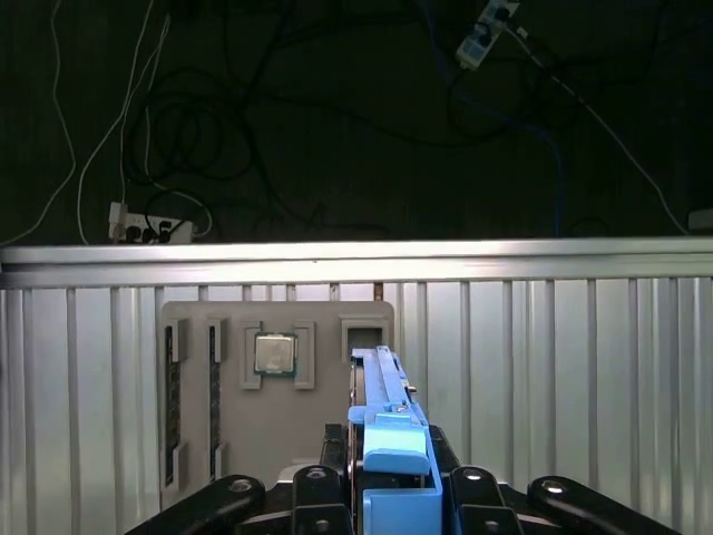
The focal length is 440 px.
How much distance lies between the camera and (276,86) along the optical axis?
1234mm

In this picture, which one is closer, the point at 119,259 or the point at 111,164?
the point at 119,259

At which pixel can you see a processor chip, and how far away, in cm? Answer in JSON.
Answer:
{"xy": [274, 354], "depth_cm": 38.2}

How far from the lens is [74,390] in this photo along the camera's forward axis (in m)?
0.397

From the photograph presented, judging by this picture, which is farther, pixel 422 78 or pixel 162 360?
pixel 422 78

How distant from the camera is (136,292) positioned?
0.400 metres

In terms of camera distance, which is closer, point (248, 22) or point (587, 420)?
point (587, 420)

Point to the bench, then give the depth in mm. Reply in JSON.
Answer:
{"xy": [557, 368], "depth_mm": 410}

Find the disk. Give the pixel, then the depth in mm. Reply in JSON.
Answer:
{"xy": [384, 391], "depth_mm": 169}

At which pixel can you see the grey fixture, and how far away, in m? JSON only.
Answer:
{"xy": [279, 391], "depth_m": 0.391}

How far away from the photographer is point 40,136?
1231 millimetres

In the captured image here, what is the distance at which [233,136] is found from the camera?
1236mm

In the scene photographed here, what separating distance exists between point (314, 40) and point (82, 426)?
116.0 centimetres

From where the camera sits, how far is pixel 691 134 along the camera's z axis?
49.81 inches

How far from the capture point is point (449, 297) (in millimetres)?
407

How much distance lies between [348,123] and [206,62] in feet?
1.423

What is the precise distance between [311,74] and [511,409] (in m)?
1.109

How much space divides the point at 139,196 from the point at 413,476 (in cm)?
130.7

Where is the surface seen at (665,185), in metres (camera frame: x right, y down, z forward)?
(0.899, -0.256, 1.267)

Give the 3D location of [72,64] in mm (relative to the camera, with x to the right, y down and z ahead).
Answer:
(-804, -593, 1234)

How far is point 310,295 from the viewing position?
1.315 feet
